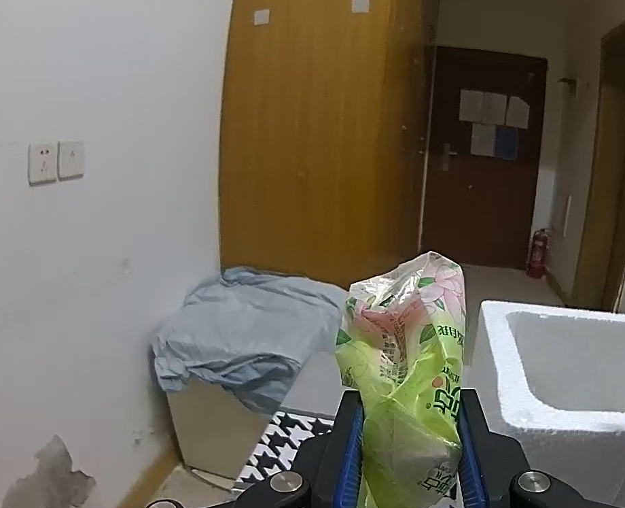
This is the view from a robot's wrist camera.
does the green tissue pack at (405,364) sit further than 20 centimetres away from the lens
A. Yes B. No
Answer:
B. No
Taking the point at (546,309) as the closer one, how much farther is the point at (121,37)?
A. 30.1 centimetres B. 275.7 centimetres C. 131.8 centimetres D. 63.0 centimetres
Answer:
D. 63.0 centimetres
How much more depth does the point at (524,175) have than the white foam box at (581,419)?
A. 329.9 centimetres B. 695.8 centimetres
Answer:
A. 329.9 centimetres
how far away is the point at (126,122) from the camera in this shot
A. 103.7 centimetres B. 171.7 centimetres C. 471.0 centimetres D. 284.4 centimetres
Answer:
A. 103.7 centimetres
